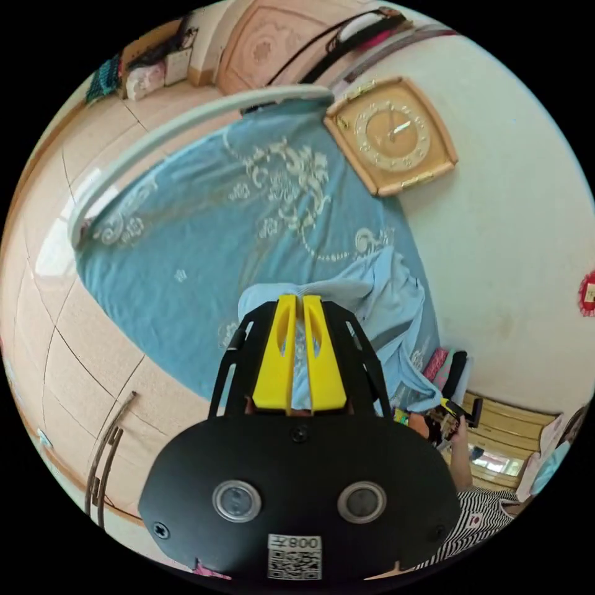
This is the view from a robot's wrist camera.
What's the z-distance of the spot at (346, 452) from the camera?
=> 4 cm.
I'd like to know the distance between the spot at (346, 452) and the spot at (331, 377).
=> 3 cm.
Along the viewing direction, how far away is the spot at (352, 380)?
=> 7 cm.
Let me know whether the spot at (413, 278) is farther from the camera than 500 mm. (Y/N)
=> Y.
